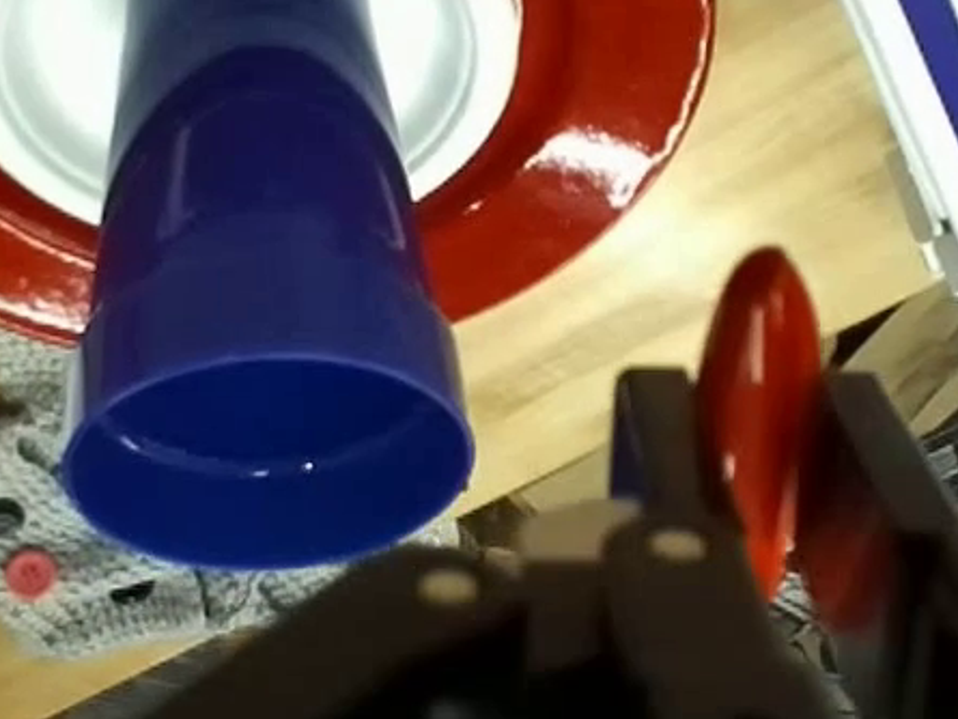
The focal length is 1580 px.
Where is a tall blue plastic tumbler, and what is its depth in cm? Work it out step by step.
Location: (270, 446)
Opposite edges: (101, 222), (423, 269)
Size in pixels = sqrt((423 - 101)^2 + (269 - 222)^2) = 325 px
Actual size ≈ 7.3 cm
Depth = focal length * actual size / size in pixels = 1580 * 7.3 / 325 = 35.5 cm
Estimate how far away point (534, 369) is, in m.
0.59
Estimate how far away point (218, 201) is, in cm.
33.6
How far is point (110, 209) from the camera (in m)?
0.36
